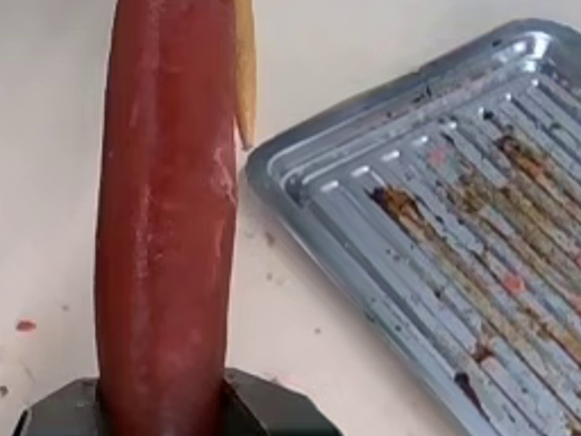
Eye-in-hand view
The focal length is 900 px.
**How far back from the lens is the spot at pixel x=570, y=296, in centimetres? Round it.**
28 cm.

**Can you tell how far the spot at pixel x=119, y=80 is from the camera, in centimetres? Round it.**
10 cm.

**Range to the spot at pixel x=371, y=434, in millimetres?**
247 mm.

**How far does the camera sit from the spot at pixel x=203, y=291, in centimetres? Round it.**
9 cm.

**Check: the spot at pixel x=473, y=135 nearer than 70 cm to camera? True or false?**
True.

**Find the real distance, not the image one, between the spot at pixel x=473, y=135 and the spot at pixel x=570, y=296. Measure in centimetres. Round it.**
6 cm.

